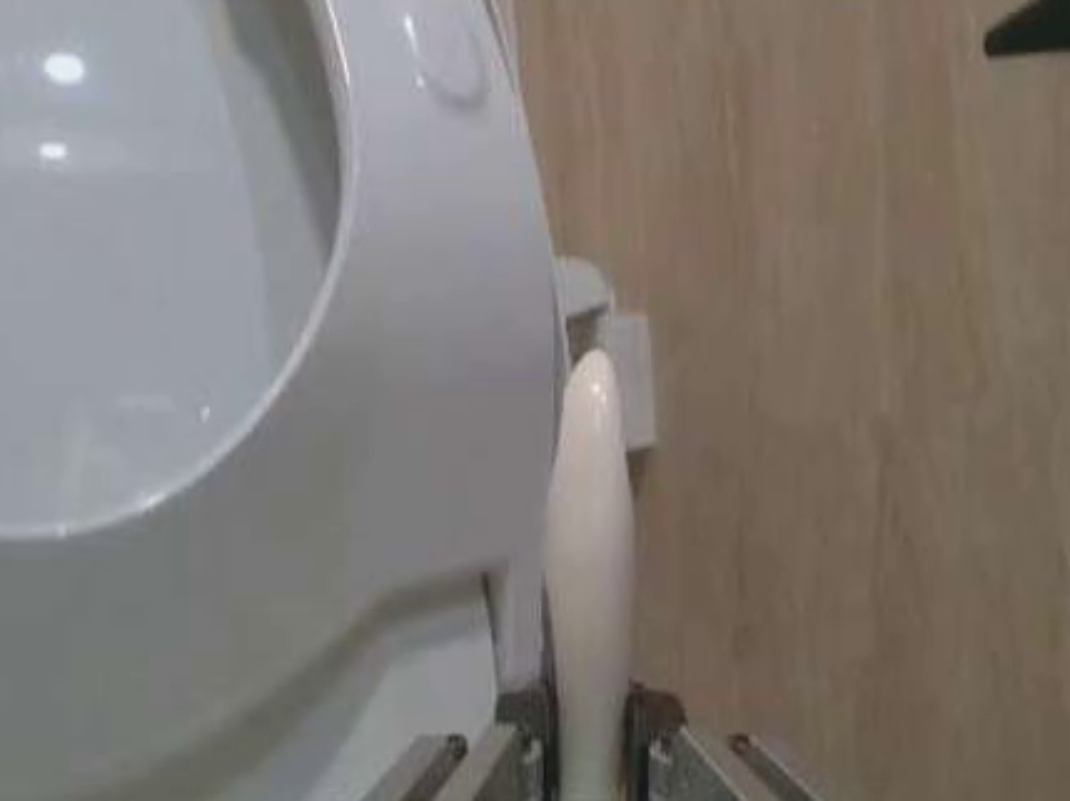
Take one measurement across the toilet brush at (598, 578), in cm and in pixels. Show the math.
True size ≈ 2.0 cm
Edges: (544, 578), (632, 578)
Size in the image = 632 - 544 = 88 px
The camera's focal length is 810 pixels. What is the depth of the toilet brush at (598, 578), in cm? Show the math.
Distance from the camera = focal length × true size / size in the image = 810 × 2.0 / 88 = 18.4 cm
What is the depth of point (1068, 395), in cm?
46.5
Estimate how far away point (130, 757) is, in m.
0.238
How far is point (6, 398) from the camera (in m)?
0.282
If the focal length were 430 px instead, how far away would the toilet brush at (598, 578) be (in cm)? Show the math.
Distance from the camera = focal length × true size / size in the image = 430 × 2.0 / 88 = 9.8 cm
